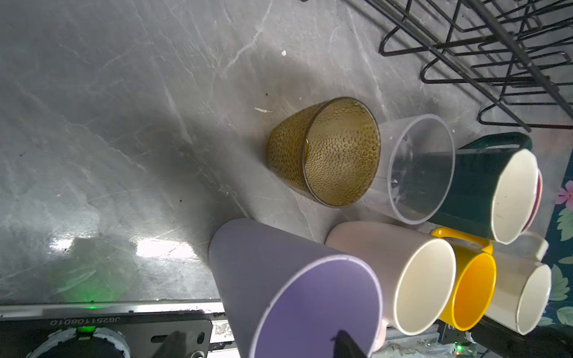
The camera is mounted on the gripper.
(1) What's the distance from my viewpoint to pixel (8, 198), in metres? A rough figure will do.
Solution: 0.15 m.
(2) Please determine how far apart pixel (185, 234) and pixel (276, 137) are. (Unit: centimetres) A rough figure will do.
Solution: 11 cm.
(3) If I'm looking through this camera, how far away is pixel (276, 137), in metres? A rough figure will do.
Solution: 0.21 m.
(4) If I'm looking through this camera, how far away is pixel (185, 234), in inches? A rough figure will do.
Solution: 8 in.
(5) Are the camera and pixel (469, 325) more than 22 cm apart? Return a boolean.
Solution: True
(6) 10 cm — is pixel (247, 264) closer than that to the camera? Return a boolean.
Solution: False
